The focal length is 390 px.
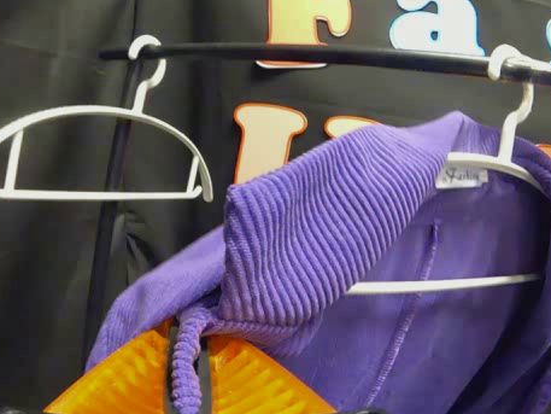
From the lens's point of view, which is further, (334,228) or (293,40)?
(293,40)

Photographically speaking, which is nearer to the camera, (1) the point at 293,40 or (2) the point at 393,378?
(2) the point at 393,378

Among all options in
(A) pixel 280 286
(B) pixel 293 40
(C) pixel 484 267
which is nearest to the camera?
(A) pixel 280 286

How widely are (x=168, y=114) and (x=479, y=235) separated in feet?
1.333

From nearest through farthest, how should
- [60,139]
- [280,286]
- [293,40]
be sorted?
[280,286], [60,139], [293,40]

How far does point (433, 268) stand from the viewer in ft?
0.433

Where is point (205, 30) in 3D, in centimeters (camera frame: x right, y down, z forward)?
(-7.9, -24.3, 41.9)

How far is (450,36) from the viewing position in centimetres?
39.2

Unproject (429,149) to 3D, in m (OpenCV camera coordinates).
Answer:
(0.047, -0.017, 0.108)

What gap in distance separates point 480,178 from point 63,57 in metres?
0.339

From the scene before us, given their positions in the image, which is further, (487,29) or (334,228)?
(487,29)

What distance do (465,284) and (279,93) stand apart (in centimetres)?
34.6

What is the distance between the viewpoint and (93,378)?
0.286 ft

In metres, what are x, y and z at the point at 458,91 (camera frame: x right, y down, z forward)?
(0.225, -0.140, 0.404)

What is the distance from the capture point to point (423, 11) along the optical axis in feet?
1.277

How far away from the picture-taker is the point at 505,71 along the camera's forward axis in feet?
0.383

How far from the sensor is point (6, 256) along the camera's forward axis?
0.259m

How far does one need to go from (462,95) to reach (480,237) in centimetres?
34.3

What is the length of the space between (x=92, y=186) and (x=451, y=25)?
474mm

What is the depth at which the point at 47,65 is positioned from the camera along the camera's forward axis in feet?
0.866

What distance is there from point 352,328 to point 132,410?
0.272 ft

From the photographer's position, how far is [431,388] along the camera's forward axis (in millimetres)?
154

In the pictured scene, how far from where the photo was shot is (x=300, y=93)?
0.421 meters
